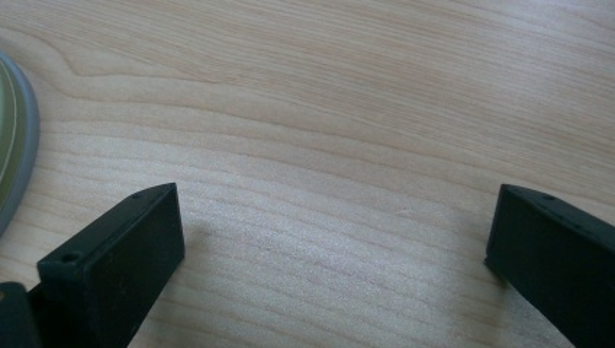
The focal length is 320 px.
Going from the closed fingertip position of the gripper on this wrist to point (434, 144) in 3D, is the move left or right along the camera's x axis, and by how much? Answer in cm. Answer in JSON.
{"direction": "right", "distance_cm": 3.7}

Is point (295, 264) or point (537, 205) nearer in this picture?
point (537, 205)

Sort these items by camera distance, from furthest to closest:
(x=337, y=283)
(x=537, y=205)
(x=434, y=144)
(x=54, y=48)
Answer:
(x=54, y=48) → (x=434, y=144) → (x=337, y=283) → (x=537, y=205)

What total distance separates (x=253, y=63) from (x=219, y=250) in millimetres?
78

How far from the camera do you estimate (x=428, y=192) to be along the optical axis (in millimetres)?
106

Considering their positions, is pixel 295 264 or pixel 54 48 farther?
pixel 54 48

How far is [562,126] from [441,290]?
80mm

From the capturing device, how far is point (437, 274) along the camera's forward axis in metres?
0.095

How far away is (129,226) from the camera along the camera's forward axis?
0.063m

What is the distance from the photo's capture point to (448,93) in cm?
12.4

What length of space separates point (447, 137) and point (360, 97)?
3.6cm

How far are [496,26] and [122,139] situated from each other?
0.165 m

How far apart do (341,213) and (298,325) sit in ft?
0.117

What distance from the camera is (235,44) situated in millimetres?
137

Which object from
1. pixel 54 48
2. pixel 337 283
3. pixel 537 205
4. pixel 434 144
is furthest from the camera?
pixel 54 48

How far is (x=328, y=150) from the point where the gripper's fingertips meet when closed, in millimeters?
15

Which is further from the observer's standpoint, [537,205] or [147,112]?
[147,112]

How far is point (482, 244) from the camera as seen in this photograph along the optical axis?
9.9cm

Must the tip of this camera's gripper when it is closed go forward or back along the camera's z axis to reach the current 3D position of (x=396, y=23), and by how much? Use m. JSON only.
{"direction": "forward", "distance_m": 0.030}

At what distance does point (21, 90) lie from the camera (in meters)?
0.120

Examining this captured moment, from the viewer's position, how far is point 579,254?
6.0cm

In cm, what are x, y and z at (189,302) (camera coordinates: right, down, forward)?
(-3.4, 3.8, 9.2)

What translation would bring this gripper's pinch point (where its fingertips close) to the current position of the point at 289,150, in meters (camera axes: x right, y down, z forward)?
(-0.015, -0.015, 0.001)

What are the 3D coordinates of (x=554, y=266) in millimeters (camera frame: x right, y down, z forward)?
(52, 19, 66)

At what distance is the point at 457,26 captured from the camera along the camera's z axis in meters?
0.141

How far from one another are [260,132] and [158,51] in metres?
0.063

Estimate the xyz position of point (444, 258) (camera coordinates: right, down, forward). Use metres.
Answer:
(0.042, 0.026, 0.097)
